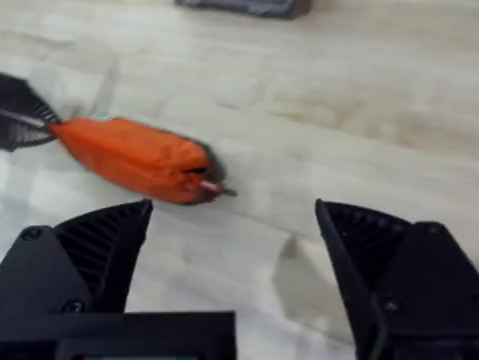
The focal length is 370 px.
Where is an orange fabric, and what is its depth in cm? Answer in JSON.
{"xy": [139, 155], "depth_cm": 41.4}
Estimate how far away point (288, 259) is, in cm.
42.2
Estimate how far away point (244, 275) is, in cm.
43.6
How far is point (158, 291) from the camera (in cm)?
46.8
